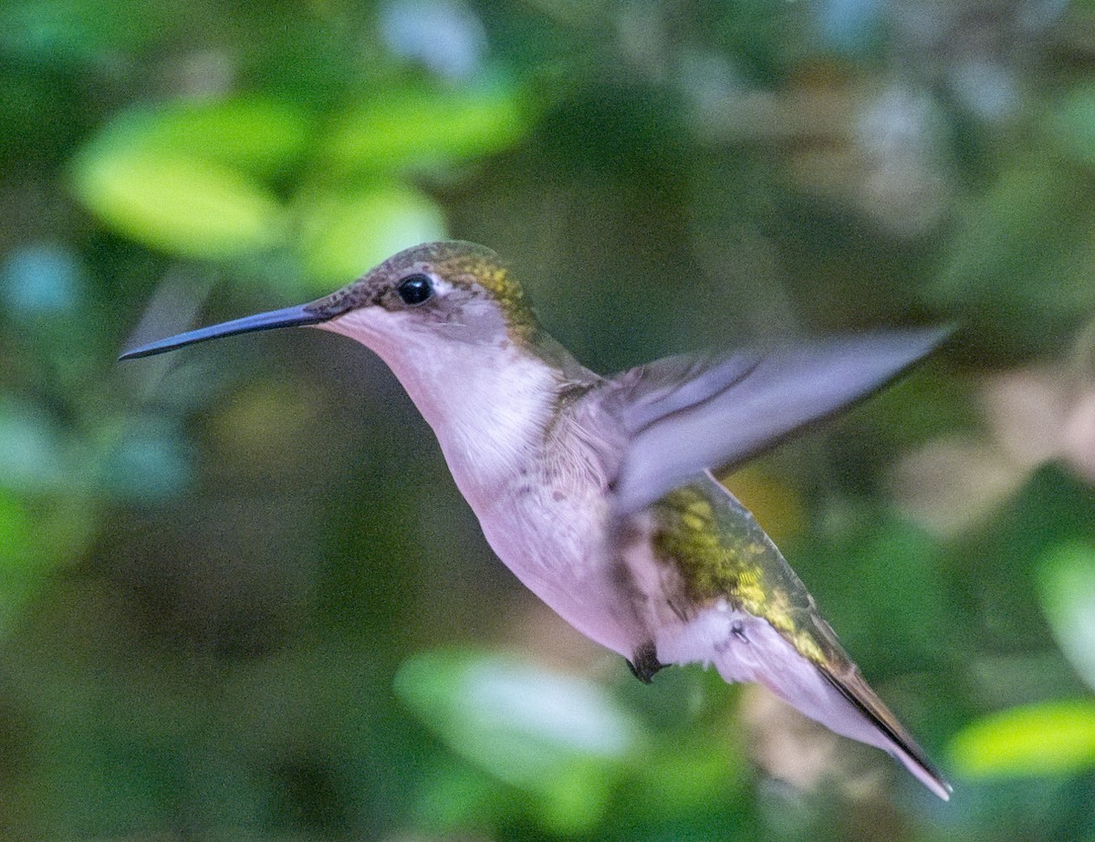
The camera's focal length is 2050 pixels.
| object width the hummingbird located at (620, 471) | 1.0 inches |
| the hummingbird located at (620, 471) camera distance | 6.4 inches |
